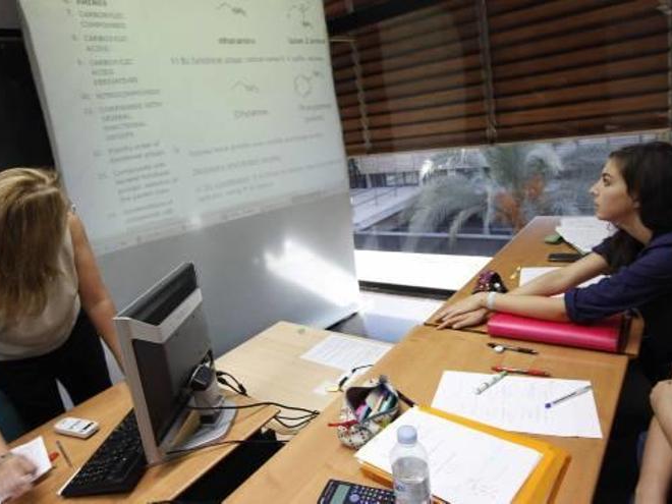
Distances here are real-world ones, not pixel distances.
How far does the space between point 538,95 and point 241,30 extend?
1.85 meters

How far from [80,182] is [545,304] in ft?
6.39

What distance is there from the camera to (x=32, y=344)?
5.79ft

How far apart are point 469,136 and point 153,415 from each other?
296 cm

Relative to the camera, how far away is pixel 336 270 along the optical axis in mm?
3648

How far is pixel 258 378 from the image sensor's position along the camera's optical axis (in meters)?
1.91

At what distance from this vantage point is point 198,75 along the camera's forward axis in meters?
2.62

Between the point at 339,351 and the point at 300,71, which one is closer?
the point at 339,351

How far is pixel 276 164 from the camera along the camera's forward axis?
3094 millimetres

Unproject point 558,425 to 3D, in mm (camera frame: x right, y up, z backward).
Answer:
(540, -422, -1272)

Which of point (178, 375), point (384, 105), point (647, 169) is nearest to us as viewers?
point (178, 375)

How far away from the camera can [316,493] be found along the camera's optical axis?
44.4 inches

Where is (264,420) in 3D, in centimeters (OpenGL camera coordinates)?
(-21, -50, -150)

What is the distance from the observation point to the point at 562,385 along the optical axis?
144 centimetres

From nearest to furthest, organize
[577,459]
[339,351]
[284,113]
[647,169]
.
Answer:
[577,459] → [647,169] → [339,351] → [284,113]

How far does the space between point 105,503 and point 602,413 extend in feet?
4.07

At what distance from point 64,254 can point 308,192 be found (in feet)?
5.95

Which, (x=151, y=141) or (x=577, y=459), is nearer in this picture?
(x=577, y=459)

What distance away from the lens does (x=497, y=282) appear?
7.13 ft

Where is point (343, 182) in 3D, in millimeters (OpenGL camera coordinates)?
(49, 487, -3582)

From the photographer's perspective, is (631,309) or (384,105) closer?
(631,309)

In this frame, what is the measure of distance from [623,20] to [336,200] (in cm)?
193

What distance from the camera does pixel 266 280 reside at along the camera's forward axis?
314 centimetres
